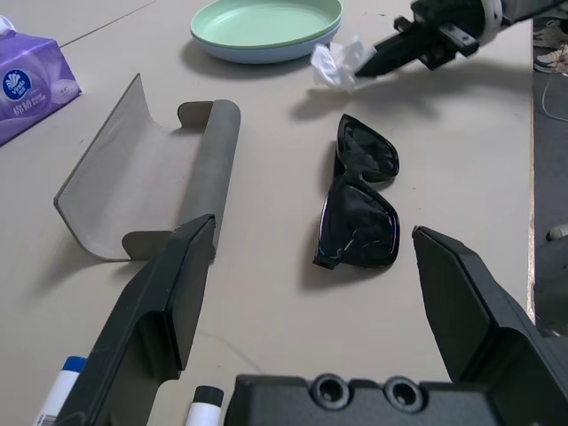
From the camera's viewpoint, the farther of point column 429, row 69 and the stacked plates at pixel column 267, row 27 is the stacked plates at pixel column 267, row 27.
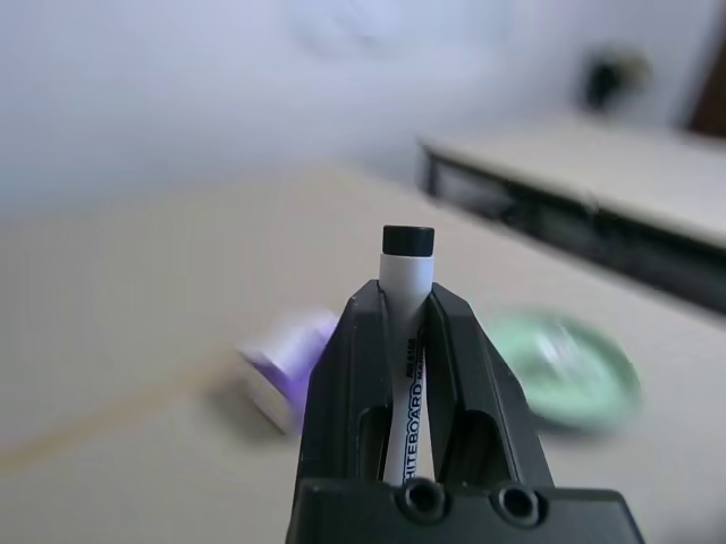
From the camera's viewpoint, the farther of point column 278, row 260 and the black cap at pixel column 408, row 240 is point column 278, row 260.
